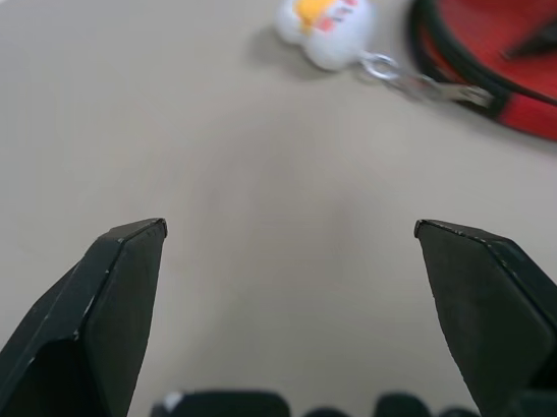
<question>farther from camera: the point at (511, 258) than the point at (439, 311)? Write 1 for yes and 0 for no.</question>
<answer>0</answer>
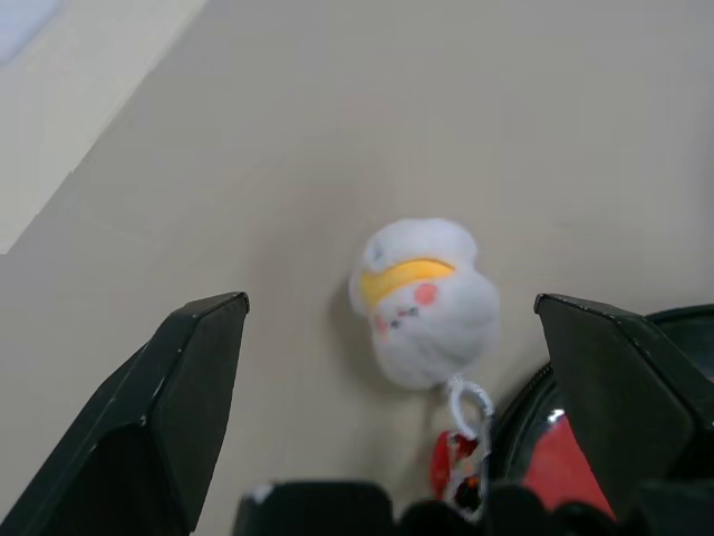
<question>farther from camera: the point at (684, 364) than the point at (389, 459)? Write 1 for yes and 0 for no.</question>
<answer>0</answer>
